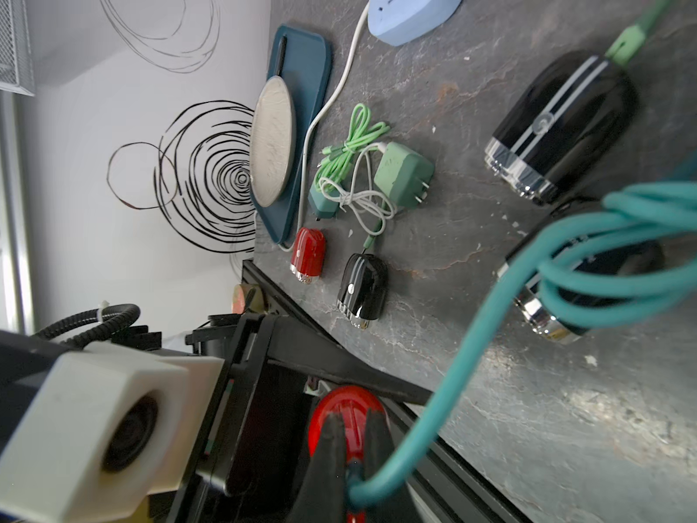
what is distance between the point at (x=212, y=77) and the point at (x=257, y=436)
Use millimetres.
686 mm

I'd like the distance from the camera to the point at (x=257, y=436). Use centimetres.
13.3 cm

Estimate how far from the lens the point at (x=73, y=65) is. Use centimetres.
50.1 cm

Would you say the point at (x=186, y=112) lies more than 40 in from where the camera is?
no

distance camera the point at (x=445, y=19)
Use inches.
9.5 in

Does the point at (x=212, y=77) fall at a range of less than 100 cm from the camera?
yes

